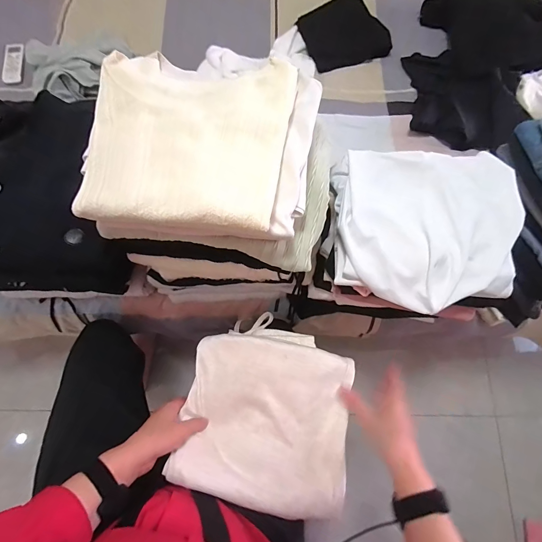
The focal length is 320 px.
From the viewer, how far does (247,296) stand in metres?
0.654

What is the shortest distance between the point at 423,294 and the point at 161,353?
36.46 inches

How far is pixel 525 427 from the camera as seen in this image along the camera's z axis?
1005 millimetres

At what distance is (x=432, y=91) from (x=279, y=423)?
909 mm

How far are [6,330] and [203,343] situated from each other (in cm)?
50.3

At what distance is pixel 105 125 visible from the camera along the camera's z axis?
385 mm

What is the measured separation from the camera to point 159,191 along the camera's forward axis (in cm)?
34.9

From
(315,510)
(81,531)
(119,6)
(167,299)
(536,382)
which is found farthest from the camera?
(536,382)

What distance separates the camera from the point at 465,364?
1.036 meters

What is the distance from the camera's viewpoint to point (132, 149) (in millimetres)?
368

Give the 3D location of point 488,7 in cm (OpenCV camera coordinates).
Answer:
(53.8, -65.1, 79.8)

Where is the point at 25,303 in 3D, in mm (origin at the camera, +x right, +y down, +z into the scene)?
(-501, 66, 660)

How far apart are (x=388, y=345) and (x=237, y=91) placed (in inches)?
33.64

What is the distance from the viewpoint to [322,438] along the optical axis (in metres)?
0.481

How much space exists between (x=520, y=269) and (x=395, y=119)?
0.499 metres

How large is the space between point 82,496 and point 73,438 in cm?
35.4

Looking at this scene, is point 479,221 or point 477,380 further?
point 477,380

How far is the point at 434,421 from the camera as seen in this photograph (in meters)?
1.038

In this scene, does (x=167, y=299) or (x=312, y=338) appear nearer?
(x=312, y=338)

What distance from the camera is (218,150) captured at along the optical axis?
1.198 ft

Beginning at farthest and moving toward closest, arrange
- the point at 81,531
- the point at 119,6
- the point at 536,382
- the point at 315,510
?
the point at 536,382 > the point at 119,6 > the point at 315,510 > the point at 81,531

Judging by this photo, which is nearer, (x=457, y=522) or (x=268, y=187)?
(x=268, y=187)

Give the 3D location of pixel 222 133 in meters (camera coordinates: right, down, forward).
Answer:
(-0.057, -0.159, 0.375)
